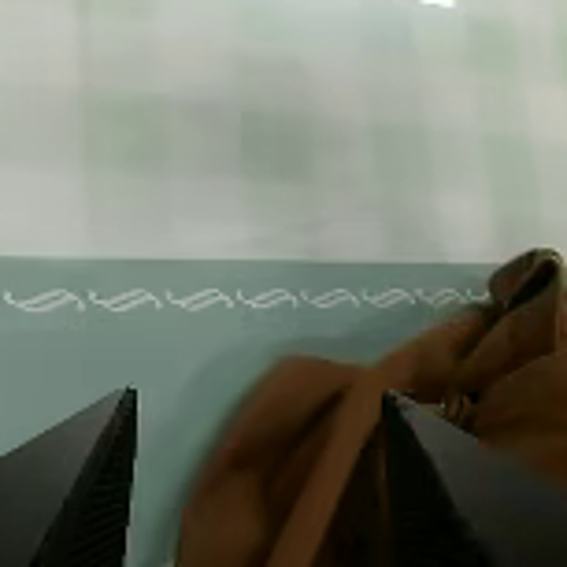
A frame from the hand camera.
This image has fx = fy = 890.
[request] Quick one: depth of the surface at [394, 261] (inches)? Round it.
[reply] Roughly 18 in.
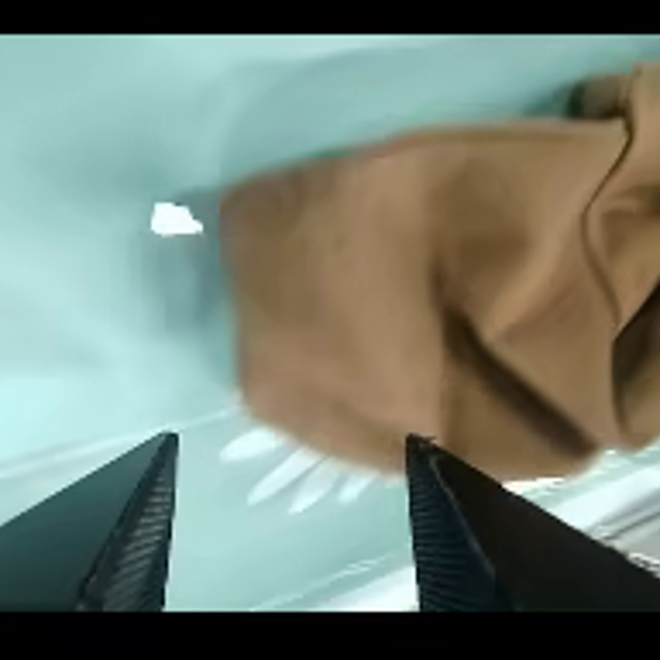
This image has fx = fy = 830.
[request] Quick one: depth of the surface at [256, 527] (inches)? Round it.
[reply] Roughly 11 in.
